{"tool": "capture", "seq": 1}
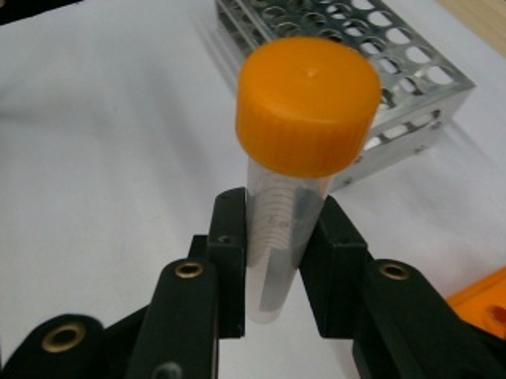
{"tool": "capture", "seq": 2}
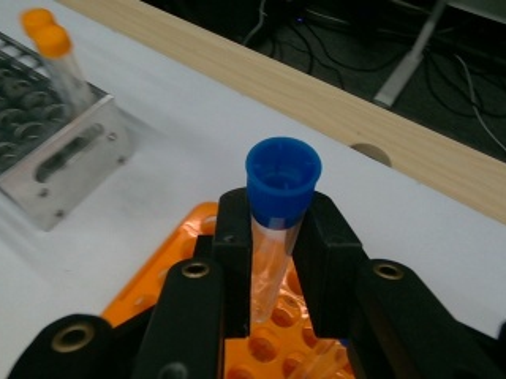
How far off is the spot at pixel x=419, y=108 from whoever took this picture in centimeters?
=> It's roughly 137.3 cm from the lens.
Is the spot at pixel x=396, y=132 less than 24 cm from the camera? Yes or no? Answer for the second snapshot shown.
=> No.
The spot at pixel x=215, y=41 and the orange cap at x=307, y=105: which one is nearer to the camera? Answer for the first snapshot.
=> The orange cap at x=307, y=105 is nearer the lens.
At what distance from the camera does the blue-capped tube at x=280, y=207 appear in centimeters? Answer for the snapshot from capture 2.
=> Its depth is about 7.8 cm.
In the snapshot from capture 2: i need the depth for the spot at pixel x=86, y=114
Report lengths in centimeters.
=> Depth: 25.0 cm.
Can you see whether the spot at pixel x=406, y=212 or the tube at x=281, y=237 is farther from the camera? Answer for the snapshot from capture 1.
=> The spot at pixel x=406, y=212 is further.
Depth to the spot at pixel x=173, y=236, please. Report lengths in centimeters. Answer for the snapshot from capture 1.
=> Estimated at 27.1 cm.
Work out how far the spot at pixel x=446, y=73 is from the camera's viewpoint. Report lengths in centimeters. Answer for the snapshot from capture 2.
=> About 149.9 cm.
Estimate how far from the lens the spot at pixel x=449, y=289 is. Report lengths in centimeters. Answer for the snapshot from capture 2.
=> The depth is 26.8 cm.
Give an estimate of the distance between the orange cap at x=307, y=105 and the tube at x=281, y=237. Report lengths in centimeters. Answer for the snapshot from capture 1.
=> roughly 3.7 cm
